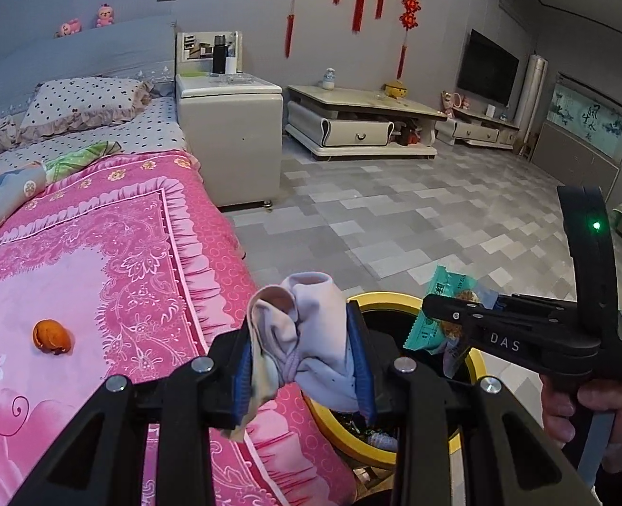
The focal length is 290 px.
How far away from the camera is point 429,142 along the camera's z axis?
7.966ft

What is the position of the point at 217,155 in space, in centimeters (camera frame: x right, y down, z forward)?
(-40.3, -41.7, 116.8)

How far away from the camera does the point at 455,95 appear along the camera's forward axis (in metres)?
2.973

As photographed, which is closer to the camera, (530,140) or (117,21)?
(117,21)

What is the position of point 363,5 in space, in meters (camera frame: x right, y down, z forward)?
(0.489, -2.193, 1.894)

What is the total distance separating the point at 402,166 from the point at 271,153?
130.2 centimetres

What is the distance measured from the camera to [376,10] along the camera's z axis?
6.438ft

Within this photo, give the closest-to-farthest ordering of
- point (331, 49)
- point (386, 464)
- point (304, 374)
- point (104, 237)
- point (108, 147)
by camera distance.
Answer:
1. point (304, 374)
2. point (386, 464)
3. point (104, 237)
4. point (108, 147)
5. point (331, 49)

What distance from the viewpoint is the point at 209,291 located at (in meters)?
0.358

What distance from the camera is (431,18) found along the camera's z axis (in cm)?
218.0

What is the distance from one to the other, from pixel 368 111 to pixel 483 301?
6.618 feet

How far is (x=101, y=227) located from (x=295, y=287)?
48.5 cm

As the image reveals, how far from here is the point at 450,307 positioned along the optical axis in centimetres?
19.6

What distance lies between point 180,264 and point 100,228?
20.3cm

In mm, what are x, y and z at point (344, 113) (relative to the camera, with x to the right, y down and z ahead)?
(250, -1006, 1946)

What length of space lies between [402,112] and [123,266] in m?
2.208

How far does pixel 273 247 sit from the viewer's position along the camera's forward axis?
1.239 meters

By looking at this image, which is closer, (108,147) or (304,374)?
(304,374)

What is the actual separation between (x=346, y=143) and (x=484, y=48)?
285.3 cm

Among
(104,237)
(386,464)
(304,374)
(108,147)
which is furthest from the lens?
(108,147)

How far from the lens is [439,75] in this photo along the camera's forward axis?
8.941ft

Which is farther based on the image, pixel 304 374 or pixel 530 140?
pixel 530 140

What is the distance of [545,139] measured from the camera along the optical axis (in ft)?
10.530
